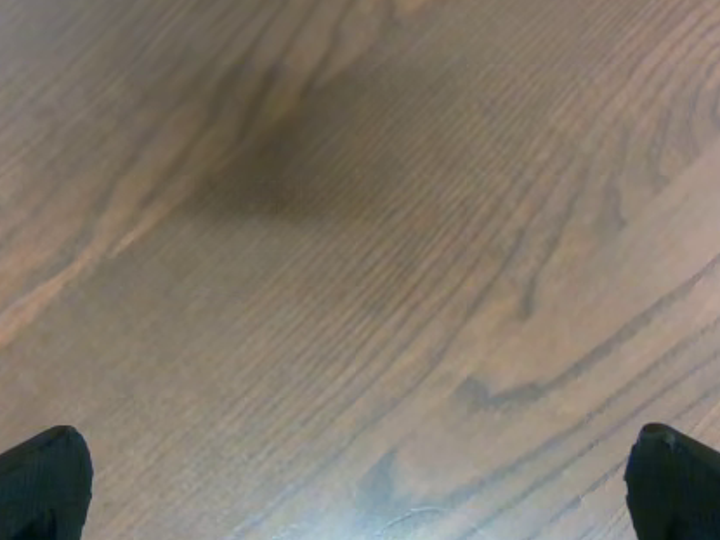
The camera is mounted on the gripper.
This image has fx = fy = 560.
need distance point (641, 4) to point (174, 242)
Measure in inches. ~12.6 in
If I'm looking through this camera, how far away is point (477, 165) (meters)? ~0.328 m
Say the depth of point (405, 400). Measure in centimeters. ~30.1 cm
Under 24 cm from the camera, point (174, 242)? no
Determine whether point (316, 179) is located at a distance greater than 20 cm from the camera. yes
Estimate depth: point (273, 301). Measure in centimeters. ~31.2 cm
